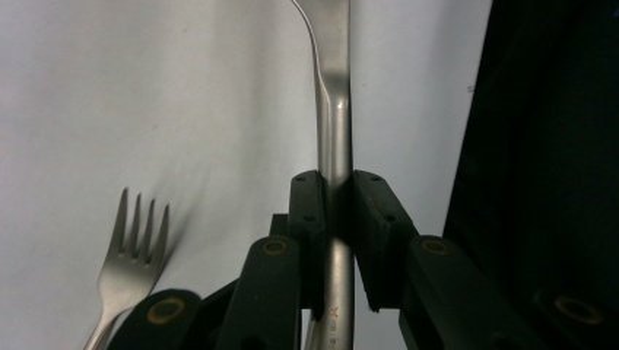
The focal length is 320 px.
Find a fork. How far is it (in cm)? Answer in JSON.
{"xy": [132, 267], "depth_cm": 13.9}
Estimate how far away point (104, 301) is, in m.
0.14
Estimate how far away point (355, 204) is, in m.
0.09
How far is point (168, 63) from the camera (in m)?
0.14
